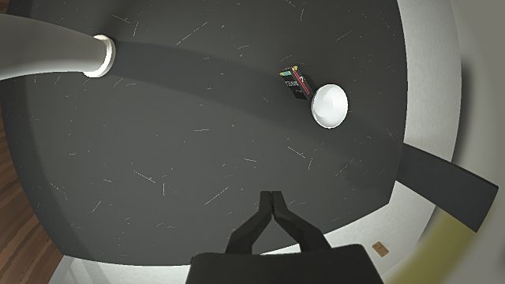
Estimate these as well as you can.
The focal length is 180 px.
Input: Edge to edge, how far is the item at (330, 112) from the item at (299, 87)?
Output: 1.3 cm
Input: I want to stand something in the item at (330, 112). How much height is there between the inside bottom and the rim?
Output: 3.0 cm
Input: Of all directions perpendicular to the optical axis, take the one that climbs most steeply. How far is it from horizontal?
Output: 20 deg
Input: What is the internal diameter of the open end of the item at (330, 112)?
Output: 9.3 cm
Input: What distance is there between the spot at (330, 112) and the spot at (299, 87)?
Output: 13.0 cm
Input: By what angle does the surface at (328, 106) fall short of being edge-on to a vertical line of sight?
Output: 89 deg
